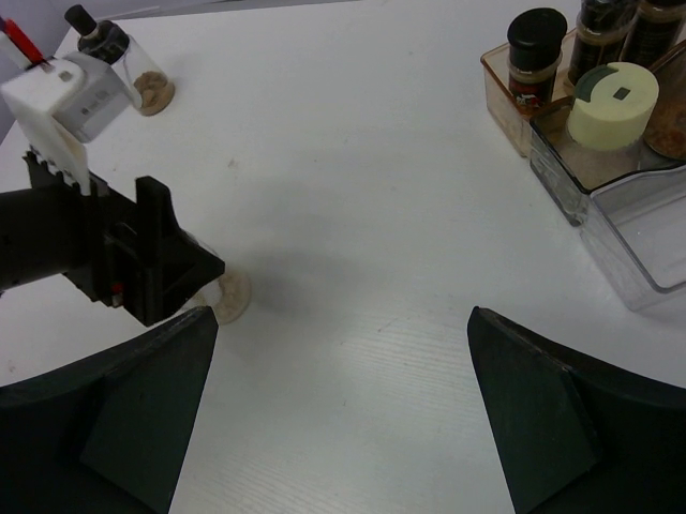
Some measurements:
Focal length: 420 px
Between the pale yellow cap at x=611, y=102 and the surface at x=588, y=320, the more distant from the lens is the surface at x=588, y=320.
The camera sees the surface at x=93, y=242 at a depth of 25.7 cm.
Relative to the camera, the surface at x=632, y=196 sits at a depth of 31.6 cm.
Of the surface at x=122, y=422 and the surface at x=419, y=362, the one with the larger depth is the surface at x=419, y=362.
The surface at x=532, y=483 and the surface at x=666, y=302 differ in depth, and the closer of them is the surface at x=532, y=483.
